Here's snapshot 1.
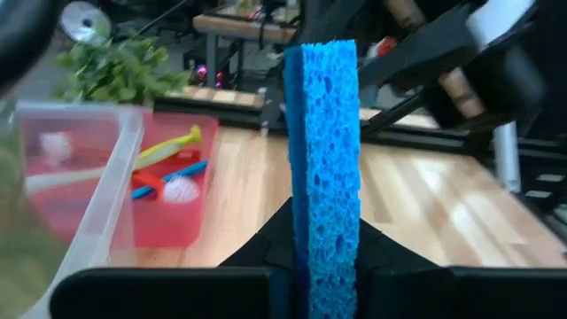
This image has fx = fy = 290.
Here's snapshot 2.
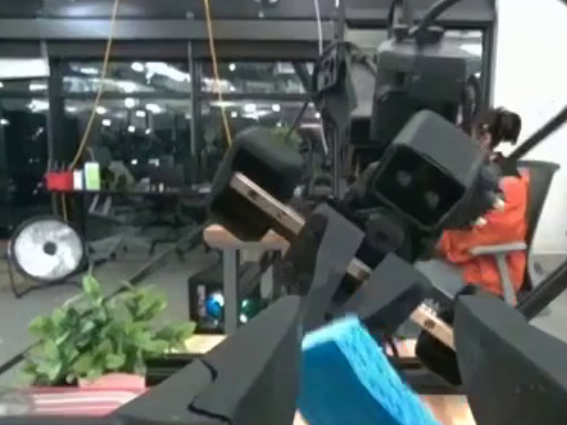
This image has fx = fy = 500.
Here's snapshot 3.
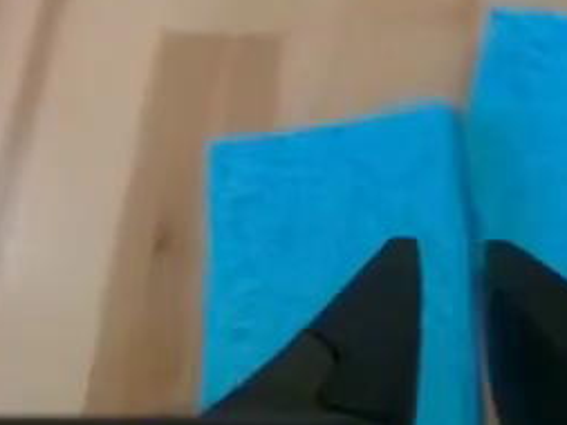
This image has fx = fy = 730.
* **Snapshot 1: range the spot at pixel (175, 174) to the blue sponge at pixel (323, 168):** 13 inches
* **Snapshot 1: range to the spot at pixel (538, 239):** 15 inches
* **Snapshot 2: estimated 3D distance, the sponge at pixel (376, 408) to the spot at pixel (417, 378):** 20 inches
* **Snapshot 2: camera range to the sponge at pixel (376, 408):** 6 inches
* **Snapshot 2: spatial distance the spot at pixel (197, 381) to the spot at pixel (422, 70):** 10 inches
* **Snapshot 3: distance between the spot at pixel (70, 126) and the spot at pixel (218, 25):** 2 inches
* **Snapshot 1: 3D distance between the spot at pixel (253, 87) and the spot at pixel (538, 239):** 89 inches
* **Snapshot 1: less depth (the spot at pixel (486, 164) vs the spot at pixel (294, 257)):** the spot at pixel (294, 257)
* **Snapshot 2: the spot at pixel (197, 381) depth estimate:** 3 inches
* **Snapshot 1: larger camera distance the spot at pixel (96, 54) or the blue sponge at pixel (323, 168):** the spot at pixel (96, 54)
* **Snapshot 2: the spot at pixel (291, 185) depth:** 11 inches
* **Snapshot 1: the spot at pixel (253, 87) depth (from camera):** 95 inches
